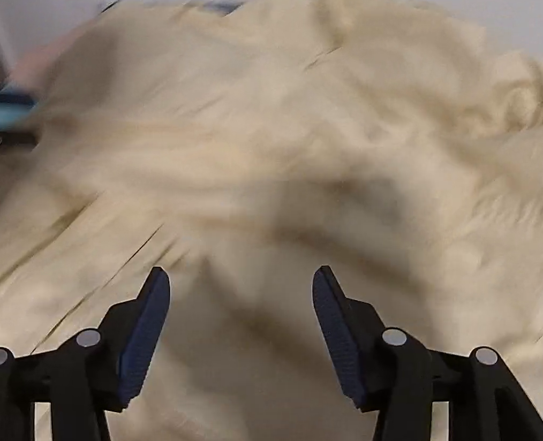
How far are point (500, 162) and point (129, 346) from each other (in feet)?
0.712

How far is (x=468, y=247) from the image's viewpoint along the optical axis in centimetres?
17.5

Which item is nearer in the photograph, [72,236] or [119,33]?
[72,236]

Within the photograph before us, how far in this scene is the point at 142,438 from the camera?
0.136 m

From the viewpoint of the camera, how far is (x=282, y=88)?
260 mm

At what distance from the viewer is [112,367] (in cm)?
6.7

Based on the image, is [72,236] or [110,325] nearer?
[110,325]

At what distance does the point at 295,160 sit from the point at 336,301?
5.84 inches

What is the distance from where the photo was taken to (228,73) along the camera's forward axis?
0.917 feet

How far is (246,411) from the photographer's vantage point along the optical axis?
150mm

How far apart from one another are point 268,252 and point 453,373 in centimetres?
14.4

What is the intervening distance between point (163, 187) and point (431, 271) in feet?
0.634

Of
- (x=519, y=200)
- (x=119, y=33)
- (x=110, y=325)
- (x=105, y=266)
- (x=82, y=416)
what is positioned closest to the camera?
(x=82, y=416)

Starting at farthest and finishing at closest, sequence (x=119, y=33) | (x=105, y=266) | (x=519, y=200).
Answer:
(x=119, y=33) > (x=105, y=266) > (x=519, y=200)

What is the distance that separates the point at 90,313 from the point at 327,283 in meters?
0.160

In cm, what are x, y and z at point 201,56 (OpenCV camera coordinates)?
(-6.8, -16.4, 29.6)

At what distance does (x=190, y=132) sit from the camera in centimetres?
24.6

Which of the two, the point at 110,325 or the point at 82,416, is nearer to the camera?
the point at 82,416

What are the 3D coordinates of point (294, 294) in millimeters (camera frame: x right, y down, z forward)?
(14, 42, 184)

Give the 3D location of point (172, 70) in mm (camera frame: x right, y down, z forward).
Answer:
(-93, -144, 284)

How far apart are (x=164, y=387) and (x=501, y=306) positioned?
196mm

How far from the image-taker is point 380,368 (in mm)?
72

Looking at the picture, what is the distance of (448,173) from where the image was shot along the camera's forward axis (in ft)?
0.611
